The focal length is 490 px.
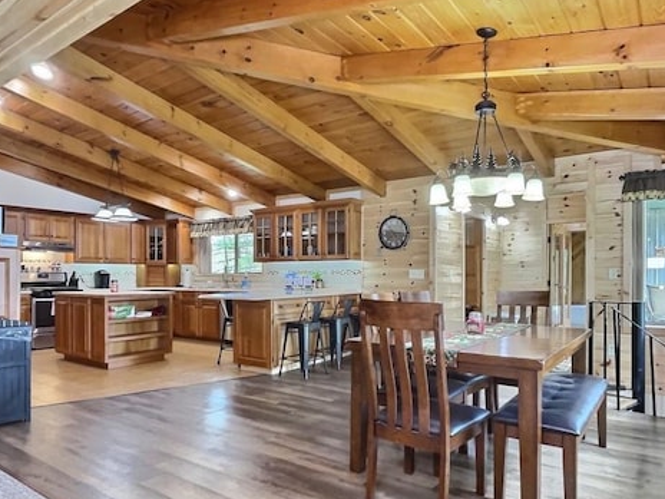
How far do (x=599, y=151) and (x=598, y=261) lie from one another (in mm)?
1286

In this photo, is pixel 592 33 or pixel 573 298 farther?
pixel 573 298

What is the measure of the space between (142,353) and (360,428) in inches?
167

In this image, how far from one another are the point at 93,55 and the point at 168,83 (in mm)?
684

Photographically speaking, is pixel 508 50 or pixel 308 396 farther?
pixel 308 396

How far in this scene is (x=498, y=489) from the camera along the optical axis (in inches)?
91.1

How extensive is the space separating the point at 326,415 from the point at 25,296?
18.7 feet

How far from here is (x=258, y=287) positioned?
8135 millimetres

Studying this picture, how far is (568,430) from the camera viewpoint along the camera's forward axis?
7.02 ft

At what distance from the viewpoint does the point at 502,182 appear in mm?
2796

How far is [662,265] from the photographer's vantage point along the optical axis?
17.5 ft

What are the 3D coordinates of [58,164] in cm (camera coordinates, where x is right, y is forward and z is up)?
(-410, 739, 126)

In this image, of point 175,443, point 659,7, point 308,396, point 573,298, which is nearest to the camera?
point 659,7

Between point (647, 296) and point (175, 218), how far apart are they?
738cm

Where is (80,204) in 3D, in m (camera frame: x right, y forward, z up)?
(-4.30, 8.41, 0.75)

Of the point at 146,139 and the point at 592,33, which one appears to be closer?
the point at 592,33

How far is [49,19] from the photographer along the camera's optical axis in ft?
7.28

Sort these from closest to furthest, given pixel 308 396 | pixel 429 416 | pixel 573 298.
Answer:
1. pixel 429 416
2. pixel 308 396
3. pixel 573 298

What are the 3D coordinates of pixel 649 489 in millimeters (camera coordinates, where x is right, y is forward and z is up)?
(1637, 2432, -1240)

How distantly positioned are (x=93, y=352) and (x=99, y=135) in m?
2.81

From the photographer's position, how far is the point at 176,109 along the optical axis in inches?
211

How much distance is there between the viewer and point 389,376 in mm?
2232

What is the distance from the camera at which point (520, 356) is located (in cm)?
224
